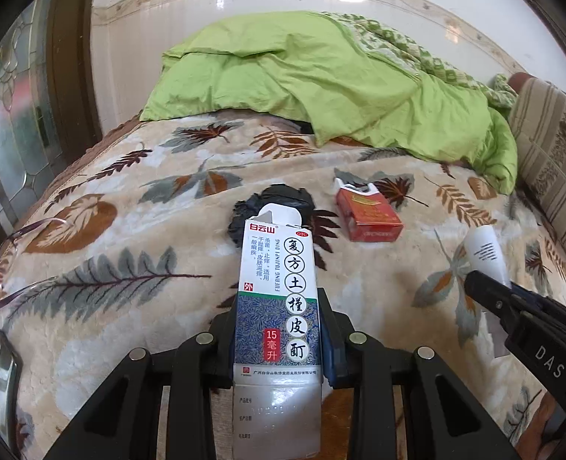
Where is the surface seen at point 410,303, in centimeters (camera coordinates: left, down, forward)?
(-11.3, 6.4, 17.1)

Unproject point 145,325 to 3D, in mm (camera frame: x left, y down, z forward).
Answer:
(99, 69, 133)

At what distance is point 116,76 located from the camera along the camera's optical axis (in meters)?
0.602

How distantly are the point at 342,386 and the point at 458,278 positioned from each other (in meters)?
0.217

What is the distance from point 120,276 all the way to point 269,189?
159 millimetres

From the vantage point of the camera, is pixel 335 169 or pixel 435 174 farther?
pixel 435 174

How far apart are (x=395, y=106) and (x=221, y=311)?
1.729 ft

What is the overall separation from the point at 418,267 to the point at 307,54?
1.455ft

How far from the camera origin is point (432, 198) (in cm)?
31.3

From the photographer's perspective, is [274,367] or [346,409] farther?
[346,409]

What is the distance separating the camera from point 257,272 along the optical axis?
9.6cm

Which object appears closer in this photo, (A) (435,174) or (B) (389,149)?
(A) (435,174)

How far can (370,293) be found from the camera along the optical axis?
178 mm

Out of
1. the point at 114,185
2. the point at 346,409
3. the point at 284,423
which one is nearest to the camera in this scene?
the point at 284,423

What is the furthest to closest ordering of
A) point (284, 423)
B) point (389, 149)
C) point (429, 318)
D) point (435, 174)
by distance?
point (389, 149), point (435, 174), point (429, 318), point (284, 423)

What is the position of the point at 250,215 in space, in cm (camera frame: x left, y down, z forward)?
(2.8, -1.3, 19.5)

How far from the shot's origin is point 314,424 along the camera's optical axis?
0.064m

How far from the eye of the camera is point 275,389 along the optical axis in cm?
6.9

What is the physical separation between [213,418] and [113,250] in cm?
16.6

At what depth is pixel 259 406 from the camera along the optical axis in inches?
2.55

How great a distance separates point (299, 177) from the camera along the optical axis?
0.962 feet

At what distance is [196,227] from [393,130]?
481 mm

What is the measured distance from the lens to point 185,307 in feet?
0.494
